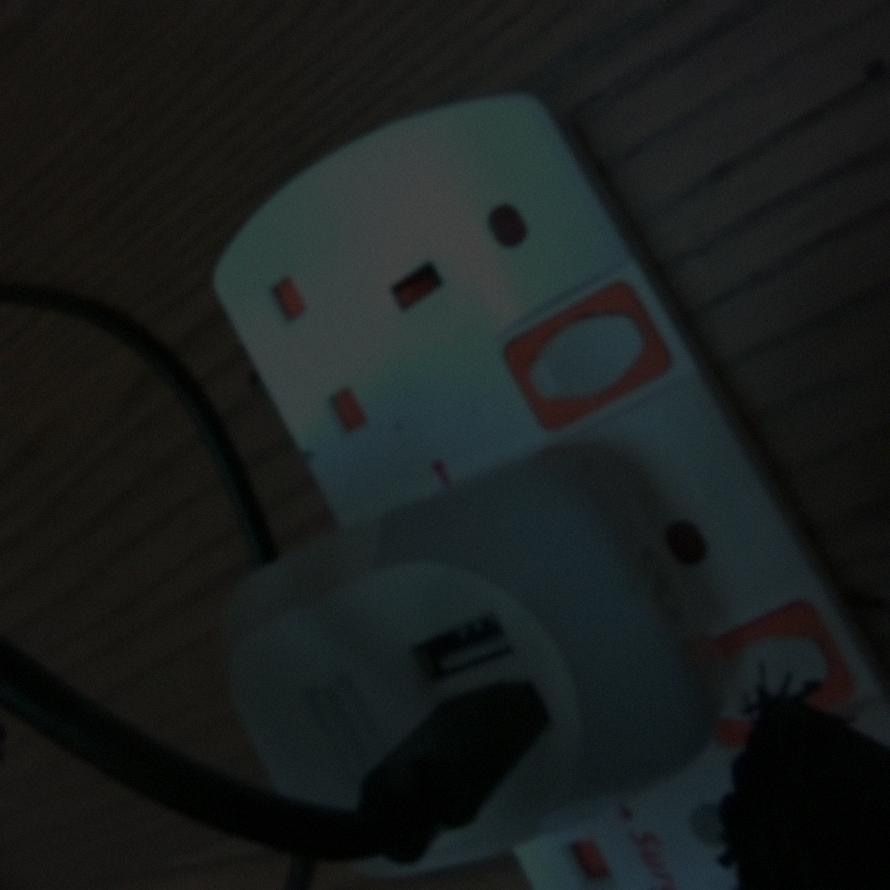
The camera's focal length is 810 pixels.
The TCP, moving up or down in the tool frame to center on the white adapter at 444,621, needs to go 0.8 centimeters up.
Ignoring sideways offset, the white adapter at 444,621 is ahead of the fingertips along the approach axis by 1.1 centimeters.
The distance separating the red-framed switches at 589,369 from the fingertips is 6.4 centimeters.
